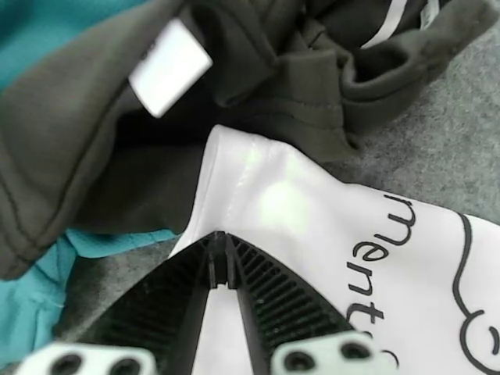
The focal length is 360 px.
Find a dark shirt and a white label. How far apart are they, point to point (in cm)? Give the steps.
Dark shirt: at (78, 117), depth: about 7.0 cm
White label: at (168, 66), depth: about 7.0 cm
Difference across the image: about 2.0 cm
Depth difference = 7.0 - 7.0 = 0.0 cm
Total distance = sqrt(difference across the image^2 + depth difference^2) = sqrt(2.0^2 + 0.0^2) = 2.0 cm
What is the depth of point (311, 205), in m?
0.132
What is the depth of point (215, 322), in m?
0.135
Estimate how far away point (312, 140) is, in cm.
10.8
